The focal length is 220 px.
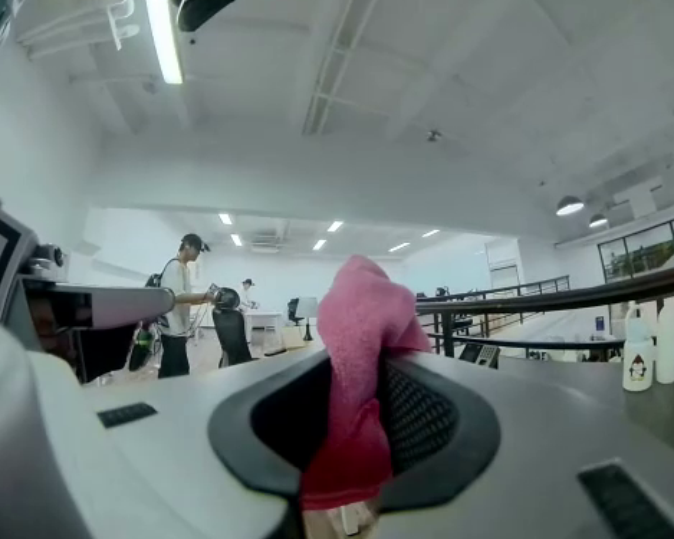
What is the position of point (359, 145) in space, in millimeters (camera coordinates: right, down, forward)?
(324, -1858, 2928)

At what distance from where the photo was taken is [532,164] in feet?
10.46

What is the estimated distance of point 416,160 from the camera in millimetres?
3170

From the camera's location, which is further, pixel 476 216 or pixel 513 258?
pixel 513 258

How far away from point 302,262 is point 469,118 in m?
5.56

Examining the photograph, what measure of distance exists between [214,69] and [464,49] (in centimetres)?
284.1

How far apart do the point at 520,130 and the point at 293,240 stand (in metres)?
5.97

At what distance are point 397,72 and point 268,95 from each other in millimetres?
1640

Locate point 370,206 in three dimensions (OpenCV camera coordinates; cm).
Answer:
(46.2, -89.0, 293.9)

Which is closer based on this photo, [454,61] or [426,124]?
[454,61]

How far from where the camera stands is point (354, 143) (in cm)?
291.1

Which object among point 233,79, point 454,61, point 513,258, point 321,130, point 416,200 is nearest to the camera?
point 454,61

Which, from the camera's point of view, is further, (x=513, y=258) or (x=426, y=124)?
(x=513, y=258)

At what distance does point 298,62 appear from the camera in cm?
172.9

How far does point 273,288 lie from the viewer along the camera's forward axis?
638.2 centimetres

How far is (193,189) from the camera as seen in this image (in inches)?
92.35

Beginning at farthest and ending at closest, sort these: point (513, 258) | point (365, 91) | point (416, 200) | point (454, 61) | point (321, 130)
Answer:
point (513, 258) → point (416, 200) → point (321, 130) → point (365, 91) → point (454, 61)

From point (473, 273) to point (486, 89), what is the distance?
4233mm

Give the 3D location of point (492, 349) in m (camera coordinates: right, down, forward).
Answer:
(0.552, 0.310, 0.664)

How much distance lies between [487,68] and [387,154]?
1902 millimetres

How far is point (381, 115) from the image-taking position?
2.63 meters

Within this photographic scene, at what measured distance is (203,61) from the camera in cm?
158.3

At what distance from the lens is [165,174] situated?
225.9 cm
